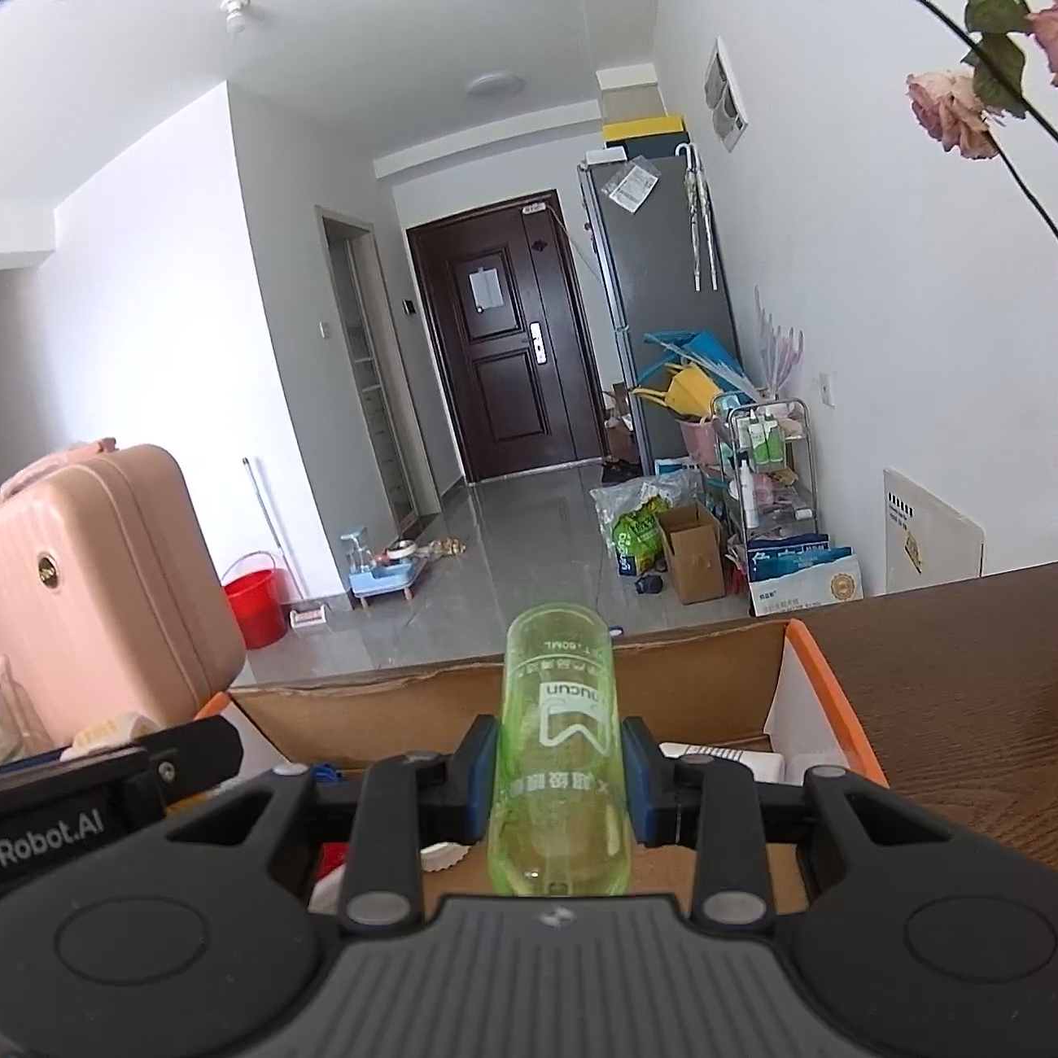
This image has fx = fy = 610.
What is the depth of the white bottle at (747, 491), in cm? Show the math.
Physical size: about 24.0 cm
Edges: (742, 452), (752, 529)
Size in pixels = sqrt((752 - 742)^2 + (529 - 452)^2) = 78 px
Distance from the camera = focal length * physical size / size in pixels = 610 * 24.0 / 78 = 187.7 cm
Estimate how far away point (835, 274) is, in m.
1.19
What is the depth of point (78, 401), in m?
2.40
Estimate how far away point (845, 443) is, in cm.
142.1
